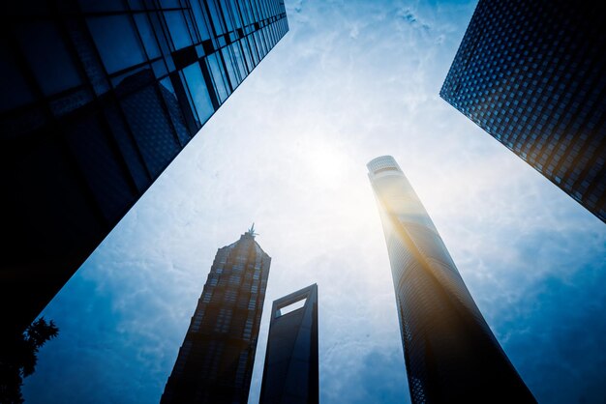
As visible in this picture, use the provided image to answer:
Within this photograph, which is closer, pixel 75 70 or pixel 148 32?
pixel 75 70

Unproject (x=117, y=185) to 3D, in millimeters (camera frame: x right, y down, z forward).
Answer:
(-4960, -453, 7852)

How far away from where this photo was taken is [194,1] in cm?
1187

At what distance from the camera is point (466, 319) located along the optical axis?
74.4 m

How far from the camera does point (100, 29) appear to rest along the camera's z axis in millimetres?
7086

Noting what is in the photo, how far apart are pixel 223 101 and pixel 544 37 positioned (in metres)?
98.7

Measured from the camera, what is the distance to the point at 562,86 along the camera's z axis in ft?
240

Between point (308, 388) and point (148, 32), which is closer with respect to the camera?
point (148, 32)

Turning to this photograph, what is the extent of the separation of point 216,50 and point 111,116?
8348mm

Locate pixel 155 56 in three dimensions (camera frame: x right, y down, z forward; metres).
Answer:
(-4.72, -4.66, 9.39)

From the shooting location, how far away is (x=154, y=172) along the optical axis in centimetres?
979

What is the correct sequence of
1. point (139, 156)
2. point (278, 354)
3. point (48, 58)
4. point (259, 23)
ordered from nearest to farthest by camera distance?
1. point (48, 58)
2. point (139, 156)
3. point (259, 23)
4. point (278, 354)

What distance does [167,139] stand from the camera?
10.5m

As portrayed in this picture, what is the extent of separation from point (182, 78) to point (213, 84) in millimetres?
2973

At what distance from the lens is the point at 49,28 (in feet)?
18.8

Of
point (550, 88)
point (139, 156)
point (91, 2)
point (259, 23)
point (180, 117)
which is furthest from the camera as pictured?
point (550, 88)

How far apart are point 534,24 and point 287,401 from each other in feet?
345

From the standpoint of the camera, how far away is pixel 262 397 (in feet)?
80.5

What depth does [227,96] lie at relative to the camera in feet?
53.0

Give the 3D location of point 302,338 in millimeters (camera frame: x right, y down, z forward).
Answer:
(-47, 13201, 28281)

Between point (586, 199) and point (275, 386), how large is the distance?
280ft

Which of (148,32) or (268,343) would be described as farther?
(268,343)

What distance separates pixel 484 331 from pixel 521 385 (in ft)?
47.2
